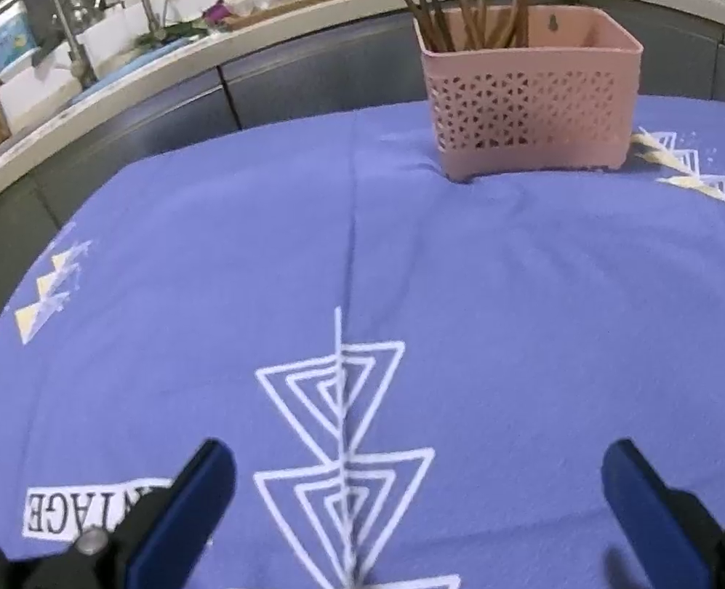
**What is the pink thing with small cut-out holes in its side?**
A plastic basket.

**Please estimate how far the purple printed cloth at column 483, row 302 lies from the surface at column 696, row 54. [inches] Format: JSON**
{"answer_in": 29.9}

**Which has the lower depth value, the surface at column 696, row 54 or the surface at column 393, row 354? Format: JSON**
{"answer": "surface at column 393, row 354"}

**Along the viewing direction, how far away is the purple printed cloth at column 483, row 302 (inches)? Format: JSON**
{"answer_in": 9.8}

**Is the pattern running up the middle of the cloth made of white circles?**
No, white triangles.

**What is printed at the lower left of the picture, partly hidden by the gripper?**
A white label with upside-down dark lettering.

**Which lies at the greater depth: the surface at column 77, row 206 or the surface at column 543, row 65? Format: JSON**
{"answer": "surface at column 77, row 206"}

